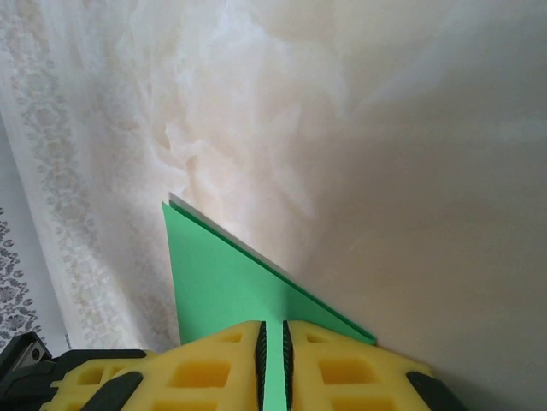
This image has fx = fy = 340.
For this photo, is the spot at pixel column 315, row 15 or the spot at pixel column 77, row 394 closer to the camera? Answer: the spot at pixel column 315, row 15
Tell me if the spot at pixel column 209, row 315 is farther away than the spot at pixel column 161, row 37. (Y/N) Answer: Y
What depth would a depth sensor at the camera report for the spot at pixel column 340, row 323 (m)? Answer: 0.080 metres
